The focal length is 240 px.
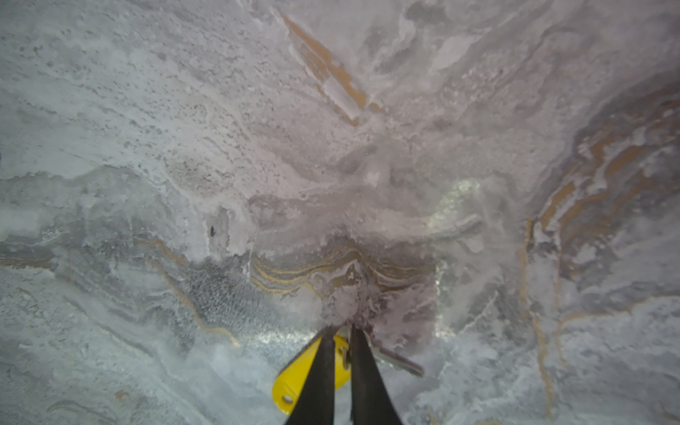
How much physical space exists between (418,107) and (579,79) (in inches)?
2.27

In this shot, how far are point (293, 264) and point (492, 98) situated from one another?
0.10 metres

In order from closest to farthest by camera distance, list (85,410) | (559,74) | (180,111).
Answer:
(559,74) → (180,111) → (85,410)

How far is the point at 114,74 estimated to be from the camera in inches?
4.48

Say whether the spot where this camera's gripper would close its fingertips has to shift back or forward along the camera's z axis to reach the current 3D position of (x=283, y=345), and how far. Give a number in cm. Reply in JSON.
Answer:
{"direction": "forward", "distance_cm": 2.1}

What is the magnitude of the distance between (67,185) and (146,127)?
0.181 ft

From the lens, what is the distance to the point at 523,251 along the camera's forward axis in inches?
3.78

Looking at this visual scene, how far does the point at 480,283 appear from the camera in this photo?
0.327 ft

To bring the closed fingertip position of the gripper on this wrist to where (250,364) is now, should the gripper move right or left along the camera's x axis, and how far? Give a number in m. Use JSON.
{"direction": "left", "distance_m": 0.045}

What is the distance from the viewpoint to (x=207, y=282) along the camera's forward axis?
117mm

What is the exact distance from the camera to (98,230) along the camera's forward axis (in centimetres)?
12.3

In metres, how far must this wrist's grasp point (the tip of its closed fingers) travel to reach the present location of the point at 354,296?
0.02

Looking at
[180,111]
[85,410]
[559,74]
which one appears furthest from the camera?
[85,410]

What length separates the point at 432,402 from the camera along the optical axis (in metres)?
0.11

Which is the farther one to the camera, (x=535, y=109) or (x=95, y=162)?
(x=95, y=162)

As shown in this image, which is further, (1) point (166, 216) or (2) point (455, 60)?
(1) point (166, 216)

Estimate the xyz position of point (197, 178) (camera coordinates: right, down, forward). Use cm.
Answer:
(-6.8, -1.3, 11.3)

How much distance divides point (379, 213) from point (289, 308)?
60 millimetres

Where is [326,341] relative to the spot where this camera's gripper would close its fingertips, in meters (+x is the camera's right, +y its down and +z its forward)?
(-0.005, 0.004, 0.008)

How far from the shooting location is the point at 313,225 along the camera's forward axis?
10.7 cm

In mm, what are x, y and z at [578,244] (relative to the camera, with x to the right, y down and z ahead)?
(93, 14, 93)

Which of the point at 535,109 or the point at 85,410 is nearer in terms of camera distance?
the point at 535,109

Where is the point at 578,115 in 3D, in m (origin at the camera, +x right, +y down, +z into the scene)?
(0.088, -0.032, 0.089)

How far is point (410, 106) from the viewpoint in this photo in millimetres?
97

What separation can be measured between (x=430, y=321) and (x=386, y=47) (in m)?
0.11

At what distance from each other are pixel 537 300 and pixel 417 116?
8.6cm

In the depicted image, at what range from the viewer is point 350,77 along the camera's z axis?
9.9 centimetres
